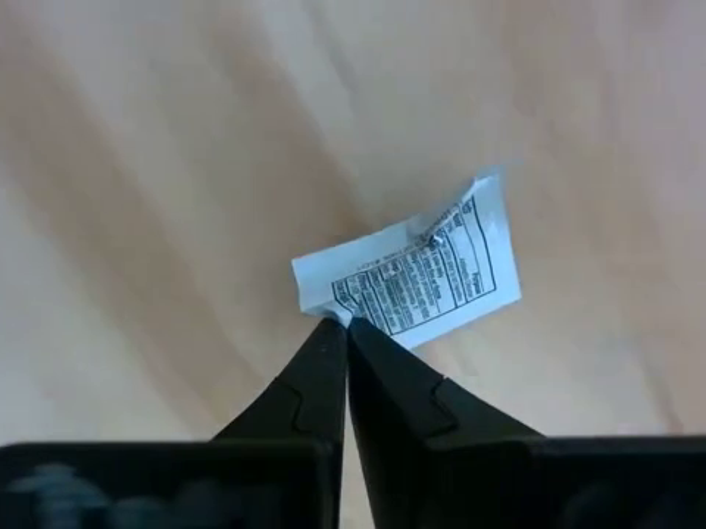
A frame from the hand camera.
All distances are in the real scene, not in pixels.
Operator: I'd like to know the distance between the spot at column 103, row 75 and the spot at column 309, row 347.
Robot: Roughly 0.077 meters in a straight line.
Operator: From the camera, how far is the spot at column 103, row 75?
Robot: Its depth is about 0.103 meters.
Operator: Going by depth from the camera, is the spot at column 309, row 347 the nearer one relative to the spot at column 261, row 206? Reply YES or NO.
Robot: YES
Operator: More than 0.09 meters between the camera and the spot at column 158, row 203? Reply YES or NO.
Robot: YES
